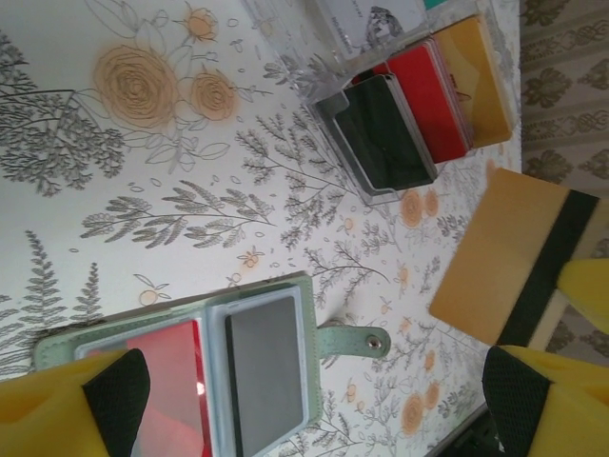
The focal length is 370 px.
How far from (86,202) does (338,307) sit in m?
0.186

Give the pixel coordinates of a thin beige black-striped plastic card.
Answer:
(519, 258)

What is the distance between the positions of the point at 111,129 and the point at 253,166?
0.082m

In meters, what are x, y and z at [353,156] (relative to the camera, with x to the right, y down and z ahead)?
(0.035, -0.055, 0.281)

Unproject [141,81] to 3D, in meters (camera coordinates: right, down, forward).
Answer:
(-0.082, -0.073, 0.182)

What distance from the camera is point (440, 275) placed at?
0.402 meters

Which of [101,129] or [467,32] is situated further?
[467,32]

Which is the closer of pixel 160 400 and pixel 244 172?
pixel 160 400

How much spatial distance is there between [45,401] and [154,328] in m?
0.119

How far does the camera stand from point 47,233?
0.155 metres

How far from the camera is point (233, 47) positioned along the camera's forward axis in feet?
0.720

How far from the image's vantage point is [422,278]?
0.375 m

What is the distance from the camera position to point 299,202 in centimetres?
25.7

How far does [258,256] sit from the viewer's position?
0.232 meters

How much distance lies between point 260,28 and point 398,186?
147 mm

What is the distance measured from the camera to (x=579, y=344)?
1.975ft

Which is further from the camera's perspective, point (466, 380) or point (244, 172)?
point (466, 380)

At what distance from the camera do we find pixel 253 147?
0.230 metres
